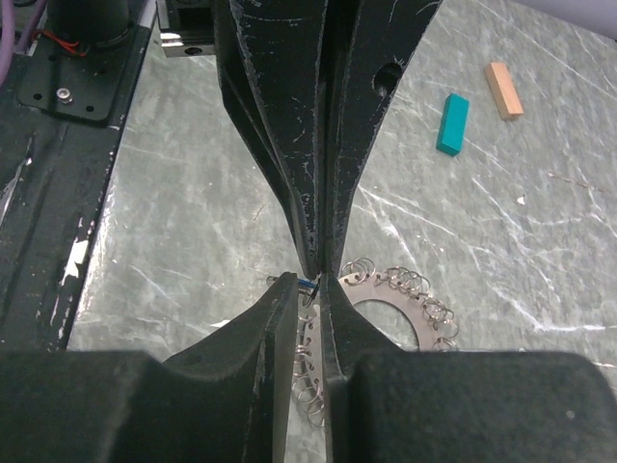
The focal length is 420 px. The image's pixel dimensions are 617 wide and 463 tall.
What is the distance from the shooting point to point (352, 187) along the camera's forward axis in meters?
0.129

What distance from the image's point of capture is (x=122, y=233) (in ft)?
1.147

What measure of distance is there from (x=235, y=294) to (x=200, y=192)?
0.319 ft

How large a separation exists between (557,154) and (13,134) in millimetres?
592

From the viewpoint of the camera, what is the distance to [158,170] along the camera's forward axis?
1.227ft

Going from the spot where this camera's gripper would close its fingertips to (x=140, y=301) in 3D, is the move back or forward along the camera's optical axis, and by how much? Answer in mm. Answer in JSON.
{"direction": "forward", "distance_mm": 188}

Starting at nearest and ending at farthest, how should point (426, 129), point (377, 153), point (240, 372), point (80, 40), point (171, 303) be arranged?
point (240, 372), point (171, 303), point (80, 40), point (377, 153), point (426, 129)

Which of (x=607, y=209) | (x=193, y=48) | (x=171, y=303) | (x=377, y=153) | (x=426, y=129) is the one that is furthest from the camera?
(x=607, y=209)

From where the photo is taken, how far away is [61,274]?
327mm

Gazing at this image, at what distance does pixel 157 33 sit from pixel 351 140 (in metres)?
0.380

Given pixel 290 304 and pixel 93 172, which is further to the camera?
pixel 93 172

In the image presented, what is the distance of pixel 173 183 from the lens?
37.4cm

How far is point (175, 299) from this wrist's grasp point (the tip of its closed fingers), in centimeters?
22.7

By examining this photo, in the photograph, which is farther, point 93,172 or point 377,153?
point 377,153

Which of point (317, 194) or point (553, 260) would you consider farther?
point (553, 260)

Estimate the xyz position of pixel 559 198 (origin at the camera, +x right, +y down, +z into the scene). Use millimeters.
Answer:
(312, -41, 505)

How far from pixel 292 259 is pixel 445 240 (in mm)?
170

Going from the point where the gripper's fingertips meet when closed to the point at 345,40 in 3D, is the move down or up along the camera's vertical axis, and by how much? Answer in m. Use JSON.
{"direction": "up", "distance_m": 0.062}

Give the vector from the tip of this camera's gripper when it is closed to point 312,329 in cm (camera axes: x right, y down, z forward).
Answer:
(0.5, 6.7, 21.5)

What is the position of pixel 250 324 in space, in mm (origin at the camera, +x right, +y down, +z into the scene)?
(-13, 21, 95)

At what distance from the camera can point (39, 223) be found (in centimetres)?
33.2

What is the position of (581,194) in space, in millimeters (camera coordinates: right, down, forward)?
(350, -47, 519)

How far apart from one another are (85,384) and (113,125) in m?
0.388

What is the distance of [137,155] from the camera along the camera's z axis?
14.66 inches

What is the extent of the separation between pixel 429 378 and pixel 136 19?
0.465m

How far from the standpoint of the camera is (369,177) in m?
0.435

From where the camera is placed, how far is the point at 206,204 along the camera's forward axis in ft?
1.236
